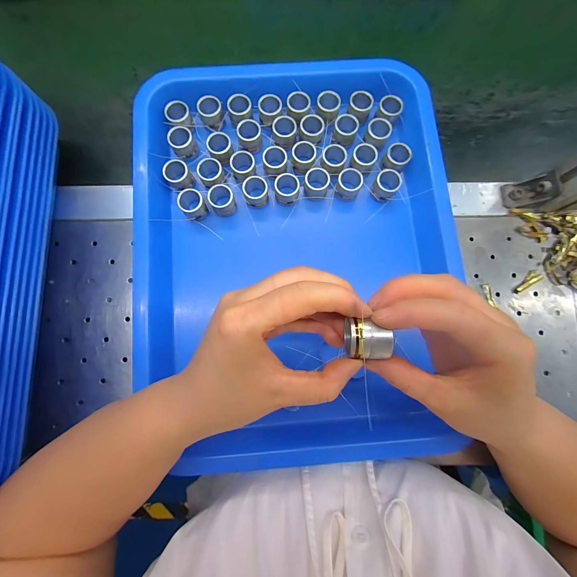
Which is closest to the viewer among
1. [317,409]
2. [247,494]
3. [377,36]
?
[247,494]

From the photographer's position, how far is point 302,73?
0.949 feet

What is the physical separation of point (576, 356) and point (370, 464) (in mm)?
243

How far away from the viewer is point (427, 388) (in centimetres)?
15.8

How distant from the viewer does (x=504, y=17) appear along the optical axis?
35.8cm

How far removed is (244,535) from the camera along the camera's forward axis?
0.606 ft

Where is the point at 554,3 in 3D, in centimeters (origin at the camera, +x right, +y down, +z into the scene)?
(34.6, -37.1, 35.8)

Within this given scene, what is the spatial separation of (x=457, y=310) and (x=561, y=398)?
0.818 feet

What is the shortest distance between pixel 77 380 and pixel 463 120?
0.503 meters

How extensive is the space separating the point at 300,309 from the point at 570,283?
1.053 ft

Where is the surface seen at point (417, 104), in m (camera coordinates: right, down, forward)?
(0.131, -0.187, 0.280)

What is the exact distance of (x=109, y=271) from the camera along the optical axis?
0.283m

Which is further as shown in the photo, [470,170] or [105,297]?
[470,170]

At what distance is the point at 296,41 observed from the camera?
339mm

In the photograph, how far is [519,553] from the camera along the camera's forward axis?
0.181 meters

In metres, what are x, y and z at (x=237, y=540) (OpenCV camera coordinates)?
(-0.034, 0.167, 0.183)

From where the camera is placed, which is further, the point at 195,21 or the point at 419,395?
the point at 195,21

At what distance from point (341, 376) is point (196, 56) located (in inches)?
16.01

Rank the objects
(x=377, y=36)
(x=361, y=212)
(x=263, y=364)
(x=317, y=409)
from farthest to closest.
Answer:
(x=377, y=36) > (x=361, y=212) > (x=317, y=409) > (x=263, y=364)

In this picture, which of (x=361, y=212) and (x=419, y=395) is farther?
(x=361, y=212)

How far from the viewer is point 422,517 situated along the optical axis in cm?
18.9

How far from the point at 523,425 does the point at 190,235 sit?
0.974ft

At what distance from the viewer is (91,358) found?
27.0cm
